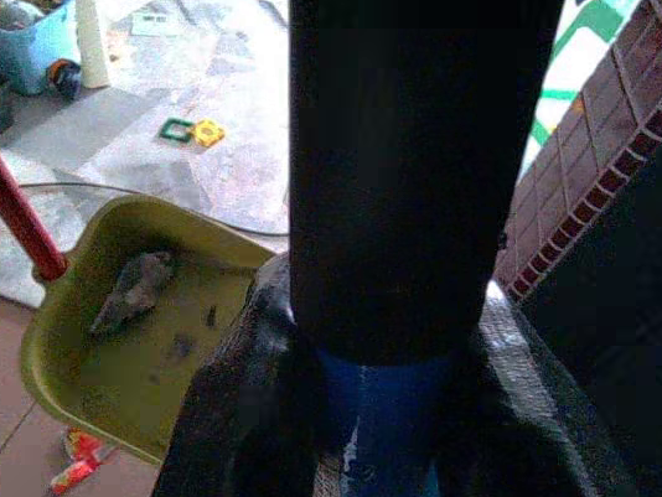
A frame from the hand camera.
What's the camera depth reading for pixel x=96, y=1?
Answer: 1.131 meters
How far is pixel x=539, y=294 to the blue broom handle at x=375, y=446?
Answer: 0.534 meters
How far are pixel x=615, y=182 and pixel x=389, y=477 from each other?
Answer: 0.434 meters
